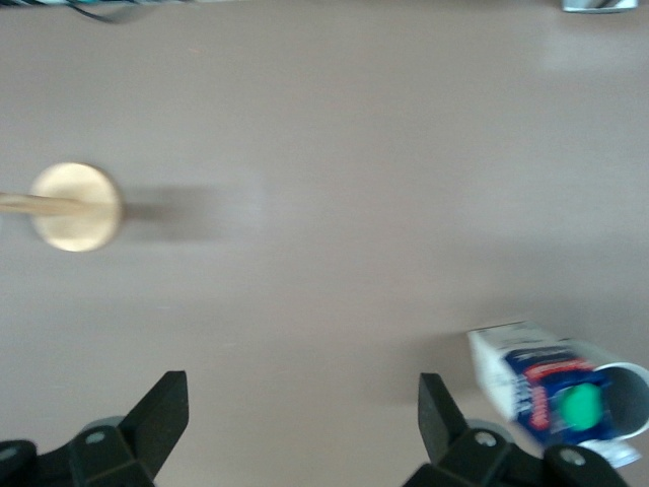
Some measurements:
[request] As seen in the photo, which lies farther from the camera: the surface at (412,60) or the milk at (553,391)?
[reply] surface at (412,60)
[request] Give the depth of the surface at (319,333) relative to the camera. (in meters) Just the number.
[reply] 0.536
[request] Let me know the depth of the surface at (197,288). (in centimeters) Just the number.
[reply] 54.9
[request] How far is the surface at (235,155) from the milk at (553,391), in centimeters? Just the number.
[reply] 44.9
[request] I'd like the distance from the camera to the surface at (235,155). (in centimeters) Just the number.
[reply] 53.1
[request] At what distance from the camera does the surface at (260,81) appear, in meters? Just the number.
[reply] 0.522
